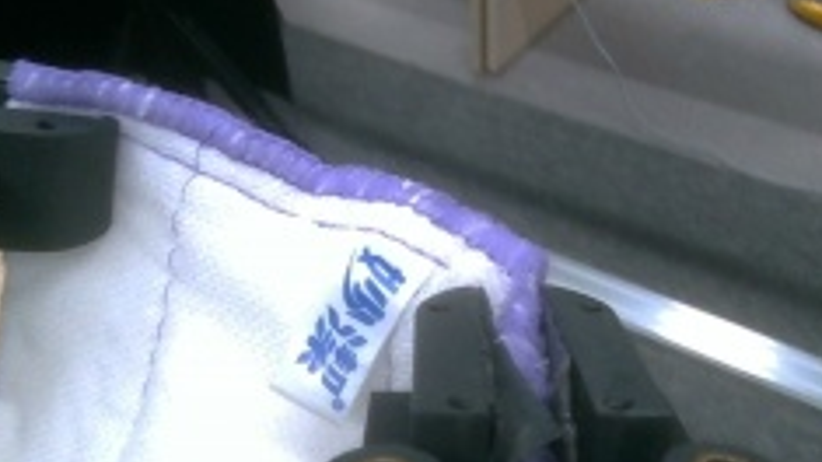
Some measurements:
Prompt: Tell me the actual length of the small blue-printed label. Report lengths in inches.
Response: ~1.1 in

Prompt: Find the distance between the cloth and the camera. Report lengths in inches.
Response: ~4.9 in

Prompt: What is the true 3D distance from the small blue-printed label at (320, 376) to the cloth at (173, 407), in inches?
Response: ~1.2 in

